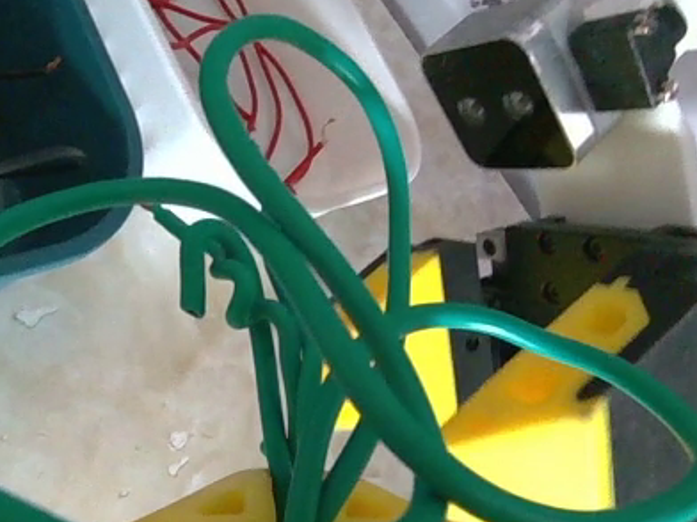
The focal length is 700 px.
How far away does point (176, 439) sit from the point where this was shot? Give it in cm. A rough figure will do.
approx. 26 centimetres
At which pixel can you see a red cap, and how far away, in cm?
no red cap visible
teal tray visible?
yes
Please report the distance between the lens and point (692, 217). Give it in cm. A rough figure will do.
approx. 19 centimetres
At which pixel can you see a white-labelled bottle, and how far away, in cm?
no white-labelled bottle visible
